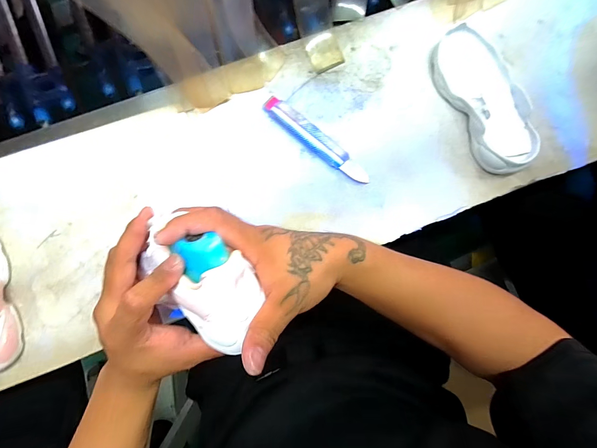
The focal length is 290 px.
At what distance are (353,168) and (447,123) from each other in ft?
0.464

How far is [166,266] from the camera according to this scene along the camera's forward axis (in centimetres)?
23.4

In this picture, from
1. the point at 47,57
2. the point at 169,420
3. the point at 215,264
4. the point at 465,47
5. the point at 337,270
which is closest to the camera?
the point at 215,264

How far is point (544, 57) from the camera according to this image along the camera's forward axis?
0.405 metres

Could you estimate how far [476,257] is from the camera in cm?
95.5

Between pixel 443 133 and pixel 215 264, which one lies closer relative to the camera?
pixel 215 264

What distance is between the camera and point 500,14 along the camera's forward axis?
41.7cm

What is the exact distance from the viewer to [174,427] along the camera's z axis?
2.611 ft

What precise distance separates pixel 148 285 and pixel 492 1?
0.522 metres

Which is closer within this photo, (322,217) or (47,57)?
(322,217)

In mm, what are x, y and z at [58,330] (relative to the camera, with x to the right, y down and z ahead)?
(-302, 134, 371)

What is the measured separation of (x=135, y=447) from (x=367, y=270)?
11.06 inches

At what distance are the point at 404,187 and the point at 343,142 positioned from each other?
103mm

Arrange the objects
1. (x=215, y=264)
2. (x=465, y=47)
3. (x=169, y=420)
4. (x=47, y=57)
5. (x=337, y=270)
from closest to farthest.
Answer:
(x=215, y=264), (x=337, y=270), (x=465, y=47), (x=47, y=57), (x=169, y=420)

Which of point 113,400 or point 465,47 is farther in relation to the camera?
point 465,47

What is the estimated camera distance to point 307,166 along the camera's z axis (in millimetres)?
391

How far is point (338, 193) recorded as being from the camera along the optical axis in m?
0.388

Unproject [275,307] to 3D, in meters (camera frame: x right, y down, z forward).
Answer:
(-0.018, 0.067, 0.236)

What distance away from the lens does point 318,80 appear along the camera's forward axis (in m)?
0.397

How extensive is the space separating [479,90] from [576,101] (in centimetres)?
14.1

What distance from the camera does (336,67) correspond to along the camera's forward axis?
398 millimetres

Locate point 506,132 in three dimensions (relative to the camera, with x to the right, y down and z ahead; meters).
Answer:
(0.271, -0.119, 0.383)

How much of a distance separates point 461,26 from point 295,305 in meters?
0.396
